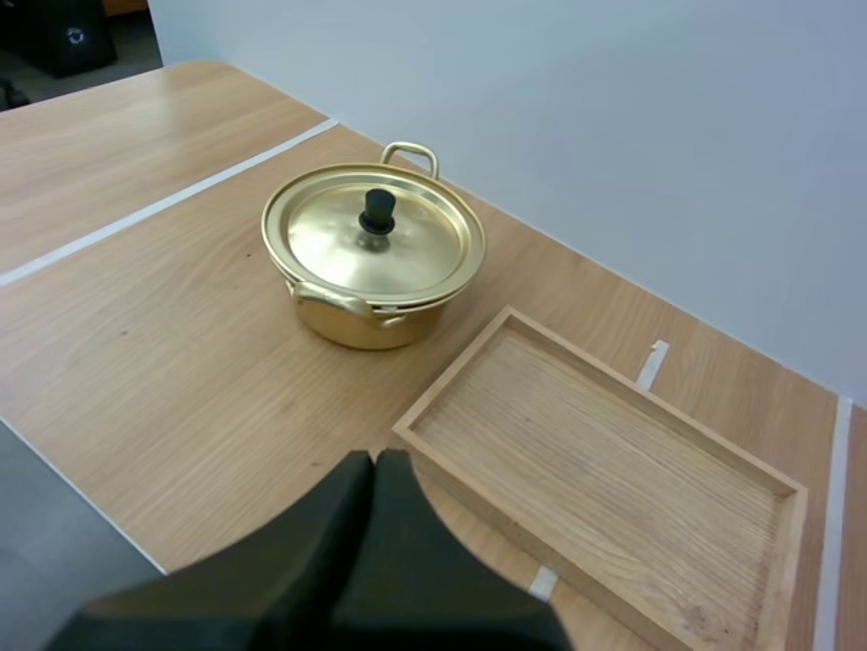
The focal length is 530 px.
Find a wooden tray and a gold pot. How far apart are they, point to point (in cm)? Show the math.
Wooden tray: at (669, 525), depth ≈ 35.2 cm
Gold pot: at (371, 243), depth ≈ 38.5 cm
Difference across the image ≈ 28.3 cm
Depth difference = 38.5 - 35.2 = 3.3 cm
Total distance = √(difference across the image² + depth difference²) = √(28.3² + 3.3²) = 28.5 cm
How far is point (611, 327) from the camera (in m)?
0.483
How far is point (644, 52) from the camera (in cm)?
40.8
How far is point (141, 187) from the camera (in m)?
0.491
